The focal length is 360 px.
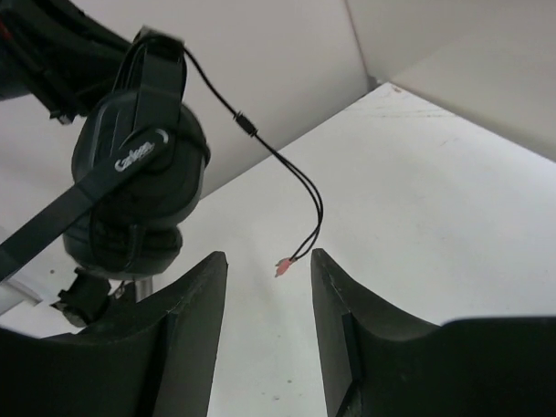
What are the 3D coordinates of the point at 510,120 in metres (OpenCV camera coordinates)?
(0.378, -0.142, 0.577)

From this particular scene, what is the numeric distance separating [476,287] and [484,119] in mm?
337

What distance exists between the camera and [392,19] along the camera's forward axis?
28.22 inches

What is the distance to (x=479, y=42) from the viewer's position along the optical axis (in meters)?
0.541

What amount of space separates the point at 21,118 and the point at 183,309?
0.854 metres

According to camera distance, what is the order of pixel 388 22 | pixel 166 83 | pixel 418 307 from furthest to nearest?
pixel 388 22 > pixel 418 307 > pixel 166 83

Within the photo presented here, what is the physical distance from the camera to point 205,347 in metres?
0.102

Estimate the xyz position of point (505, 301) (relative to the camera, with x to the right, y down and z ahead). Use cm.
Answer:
(27.2, 11.1, 42.4)

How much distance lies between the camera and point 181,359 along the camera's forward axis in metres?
0.079

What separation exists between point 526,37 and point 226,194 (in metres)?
0.625

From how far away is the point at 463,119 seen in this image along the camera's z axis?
670 millimetres

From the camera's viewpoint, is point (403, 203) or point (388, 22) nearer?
point (403, 203)

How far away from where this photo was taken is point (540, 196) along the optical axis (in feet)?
1.625

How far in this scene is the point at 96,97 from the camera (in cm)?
31.2

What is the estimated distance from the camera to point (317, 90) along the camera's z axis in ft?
3.109

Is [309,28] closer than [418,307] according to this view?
No

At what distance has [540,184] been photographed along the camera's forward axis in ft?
1.665

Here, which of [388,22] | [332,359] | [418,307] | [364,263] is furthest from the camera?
[388,22]

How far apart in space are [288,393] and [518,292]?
1.018ft

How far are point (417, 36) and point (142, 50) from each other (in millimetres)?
607

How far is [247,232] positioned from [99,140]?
54.9cm

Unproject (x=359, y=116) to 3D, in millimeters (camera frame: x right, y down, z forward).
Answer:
(188, -214, 836)

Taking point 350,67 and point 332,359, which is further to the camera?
point 350,67
